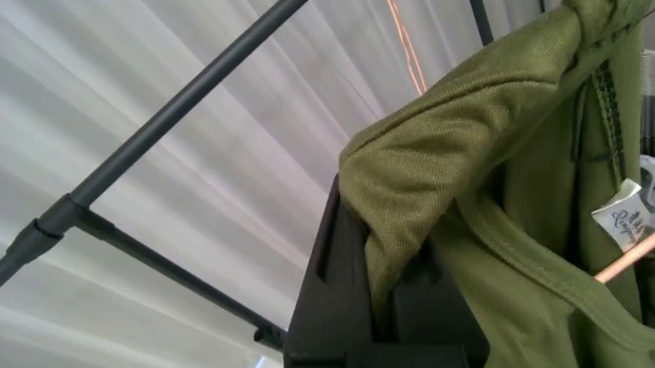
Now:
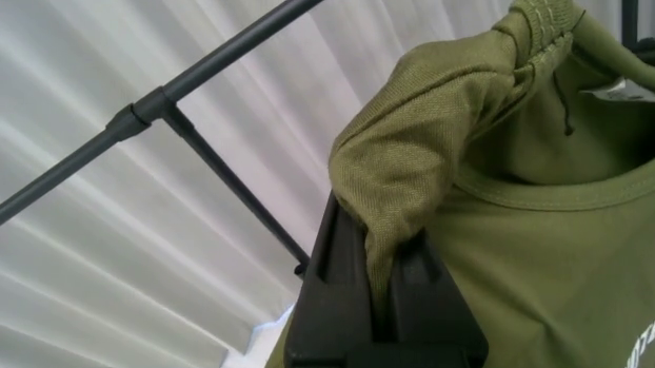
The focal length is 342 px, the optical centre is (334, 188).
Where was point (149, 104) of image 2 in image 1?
[56, 216]
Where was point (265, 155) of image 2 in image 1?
[196, 219]
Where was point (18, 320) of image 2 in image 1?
out of view
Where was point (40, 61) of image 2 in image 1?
out of view
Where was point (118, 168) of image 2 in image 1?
[24, 274]
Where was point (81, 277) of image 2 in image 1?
out of view
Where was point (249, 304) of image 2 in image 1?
out of view
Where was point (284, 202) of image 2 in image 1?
[226, 262]
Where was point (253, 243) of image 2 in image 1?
[201, 312]
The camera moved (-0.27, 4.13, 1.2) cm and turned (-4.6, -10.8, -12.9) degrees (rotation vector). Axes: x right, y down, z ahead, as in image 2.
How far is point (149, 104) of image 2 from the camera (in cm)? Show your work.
Same point in image 1: (56, 216)
Lens distortion: small
Corrected for the turn = (56, 216) rotated by (4.6, 10.8, 12.9) degrees = (152, 138)
Shift in y = 138 - 104 = 34 px
Pixels from centre = 138 - 188 = -50 px
Depth = (focal length * move down - pixels from centre * move ahead) / shift = (342 * 4.13 - (-50) * 1.2) / 34 = (1412.46 - (-60)) / 34 = 1472.46 / 34 = 43.3 cm
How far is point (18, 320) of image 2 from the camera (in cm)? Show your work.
Same point in image 1: out of view, so can't triangulate
Depth: about 107.0 cm
